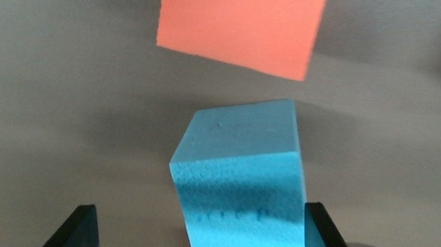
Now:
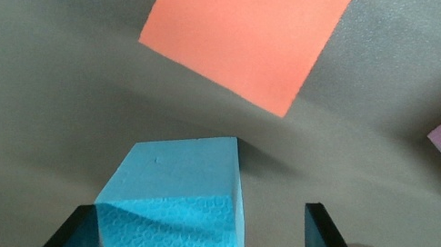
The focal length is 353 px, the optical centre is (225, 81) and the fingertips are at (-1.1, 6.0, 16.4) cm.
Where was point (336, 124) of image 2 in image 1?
[371, 74]
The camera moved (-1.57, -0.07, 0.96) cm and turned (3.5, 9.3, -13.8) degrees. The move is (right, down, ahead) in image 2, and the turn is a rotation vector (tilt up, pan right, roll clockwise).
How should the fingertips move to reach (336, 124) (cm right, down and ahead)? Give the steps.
Match in image 1: (371, 74)
Lens distortion: small
Without the rotation = (371, 74) rotated by (-3.5, -9.3, 13.8) degrees = (304, 122)
Shift in x = 304 − 336 = -32 px
Pixels from centre = 304 − 225 = 79 px
Depth = (focal length × move right − pixels from centre × move ahead) / shift = (353 × (-1.57) − 79 × 0.96) / (-32) = (-554.21 − 75.84) / (-32) = -630.05 / (-32) = 19.7 cm
Right of the camera = (x − centre x) × depth / focal length = (336 − 225) × 19.7 / 353 = 6.2 cm
Down from the camera = (y − centre y) × depth / focal length = (124 − 81) × 19.7 / 353 = 2.4 cm
From the fingertips = (right, down, depth) − fingertips = (6.2, 2.4, 19.7) − (-1.1, 6.0, 16.4) = (7.3, -3.6, 3.3) cm
Would the fingertips close on that exact spot? no
